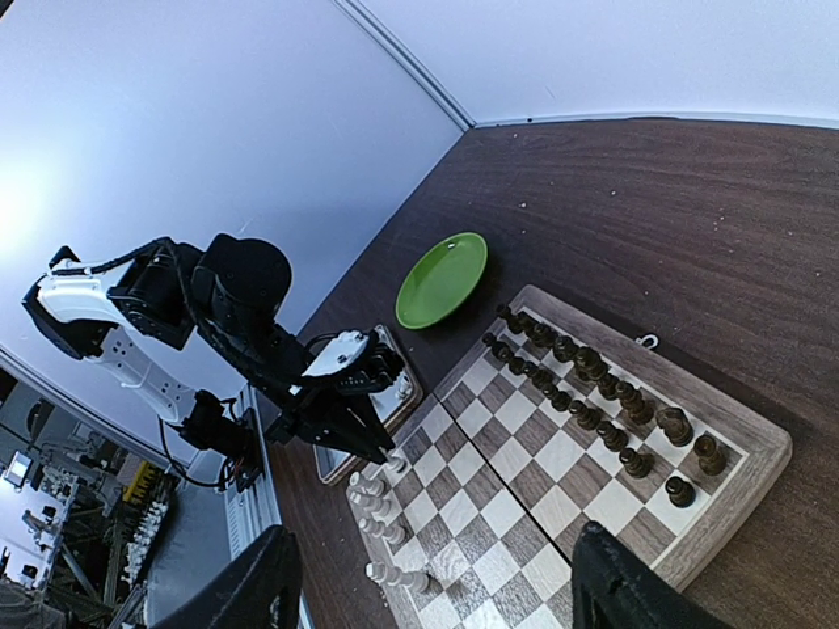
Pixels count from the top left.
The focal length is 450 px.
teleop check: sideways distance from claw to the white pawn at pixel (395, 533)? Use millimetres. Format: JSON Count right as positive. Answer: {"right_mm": -29}
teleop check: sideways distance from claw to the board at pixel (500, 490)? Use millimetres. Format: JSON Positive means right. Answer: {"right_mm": 53}
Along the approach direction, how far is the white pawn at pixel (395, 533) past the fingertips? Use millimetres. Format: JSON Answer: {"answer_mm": 177}
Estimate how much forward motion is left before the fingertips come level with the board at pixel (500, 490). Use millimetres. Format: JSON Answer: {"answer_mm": 170}
